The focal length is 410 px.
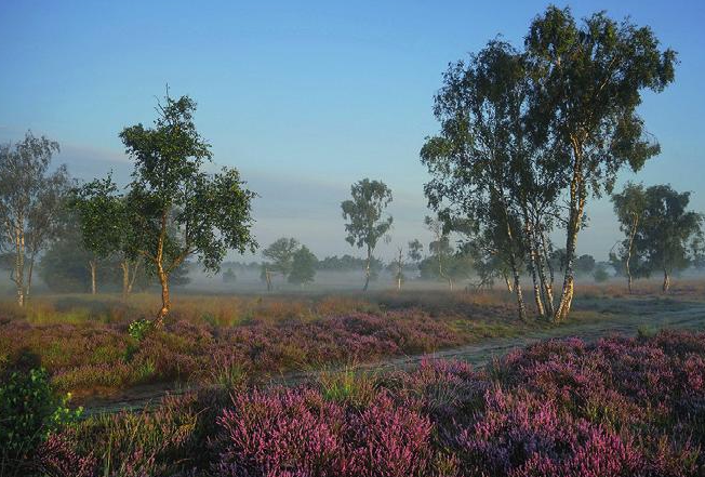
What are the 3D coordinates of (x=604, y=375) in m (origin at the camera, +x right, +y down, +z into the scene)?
(4.97, 2.70, 7.98)

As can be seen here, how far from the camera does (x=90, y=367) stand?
39.4 ft

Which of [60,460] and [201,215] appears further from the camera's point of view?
[201,215]

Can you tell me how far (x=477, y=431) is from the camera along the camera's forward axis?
14.4ft

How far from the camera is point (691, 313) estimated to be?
91.2ft

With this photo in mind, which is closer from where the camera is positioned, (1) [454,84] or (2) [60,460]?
(2) [60,460]

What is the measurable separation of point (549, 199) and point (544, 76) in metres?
8.05

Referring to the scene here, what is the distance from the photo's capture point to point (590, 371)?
8.18 meters

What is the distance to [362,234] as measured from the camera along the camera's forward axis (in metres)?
79.1

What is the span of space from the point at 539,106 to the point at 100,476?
97.4 feet

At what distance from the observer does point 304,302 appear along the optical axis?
125 feet

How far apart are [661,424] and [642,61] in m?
25.2

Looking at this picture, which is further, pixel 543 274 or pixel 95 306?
pixel 95 306

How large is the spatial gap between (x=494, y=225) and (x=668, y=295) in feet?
100

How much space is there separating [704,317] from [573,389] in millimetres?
23514

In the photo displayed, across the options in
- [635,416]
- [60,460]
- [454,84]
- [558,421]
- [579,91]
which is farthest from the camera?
[454,84]

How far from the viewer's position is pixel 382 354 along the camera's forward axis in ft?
53.3

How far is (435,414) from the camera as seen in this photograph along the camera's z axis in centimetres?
559

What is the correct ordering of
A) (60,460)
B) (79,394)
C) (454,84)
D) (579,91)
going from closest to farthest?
(60,460) → (79,394) → (579,91) → (454,84)

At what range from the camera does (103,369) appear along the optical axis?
39.5 ft

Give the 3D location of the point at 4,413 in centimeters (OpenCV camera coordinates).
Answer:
(-370, 187, 432)

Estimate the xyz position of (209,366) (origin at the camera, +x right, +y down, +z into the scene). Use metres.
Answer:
(-4.52, 4.03, 12.81)

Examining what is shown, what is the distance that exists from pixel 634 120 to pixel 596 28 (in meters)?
6.16
